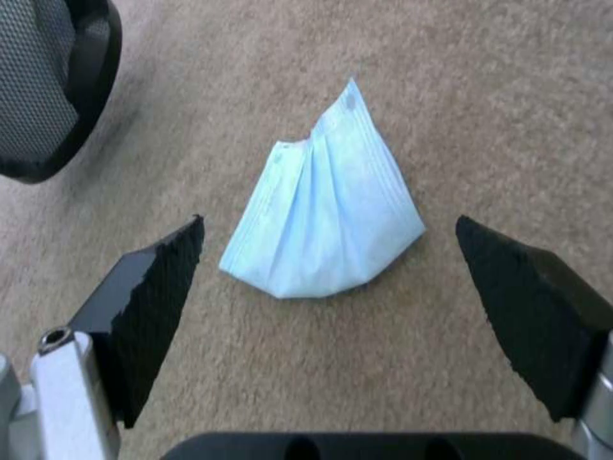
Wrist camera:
### Estimate how far from the lens point (332, 345) is. (in m)
0.17

### Estimate how far from the lens point (201, 381) is. (in m)
0.20

### Estimate how far from the lens point (548, 191) is. (in m)
0.15

